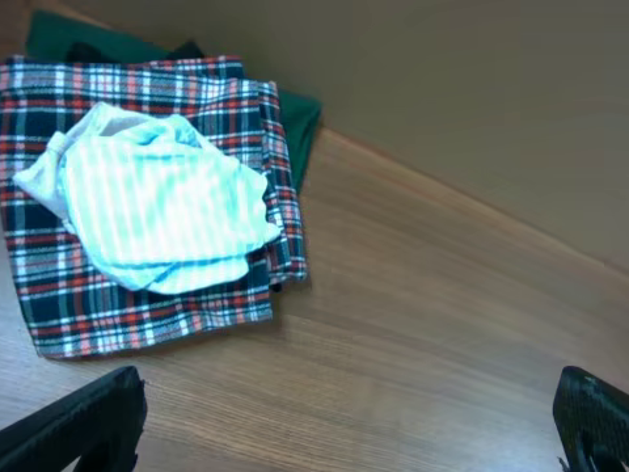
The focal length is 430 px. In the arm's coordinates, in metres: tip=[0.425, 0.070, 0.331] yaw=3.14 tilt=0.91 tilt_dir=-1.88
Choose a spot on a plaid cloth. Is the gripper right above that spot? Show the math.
Plaid cloth: at (88, 319)
Going straight down, the gripper lands at: (218, 405)
Offset right in the picture ≈ -0.112 m
Offset up in the picture ≈ 0.062 m
Picture right, in the arm's axes = (cos(yaw), sin(yaw)) = (cos(3.14), sin(3.14)) = (-1.000, 0.002)
Picture up, in the arm's axes = (-sin(yaw), cos(yaw)) = (-0.002, -1.000)
Move = offset right · picture right + offset up · picture up = -0.112 · (-1.000, 0.002) + 0.062 · (-0.002, -1.000) = (0.112, -0.062) m
New position = tip + move = (0.425, 0.070) + (0.112, -0.062) = (0.537, 0.008) m
Distance to move = √(0.112² + (-0.062)²) = 0.128 m
Lined up (within 0.02 m)? 0.128 ≥ 0.02, so no
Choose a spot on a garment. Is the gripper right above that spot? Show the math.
Garment: at (156, 198)
Going straight down, the gripper lands at: (218, 405)
Offset right in the picture ≈ -0.072 m
Offset up in the picture ≈ 0.140 m
Picture right, in the arm's axes = (cos(yaw), sin(yaw)) = (cos(3.14), sin(3.14)) = (-1.000, 0.002)
Picture up, in the arm's axes = (-sin(yaw), cos(yaw)) = (-0.002, -1.000)
Move = offset right · picture right + offset up · picture up = -0.072 · (-1.000, 0.002) + 0.140 · (-0.002, -1.000) = (0.072, -0.140) m
New position = tip + move = (0.425, 0.070) + (0.072, -0.140) = (0.497, -0.070) m
Distance to move = √(0.072² + (-0.140)²) = 0.157 m
Lined up (within 0.02 m)? 0.157 ≥ 0.02, so no
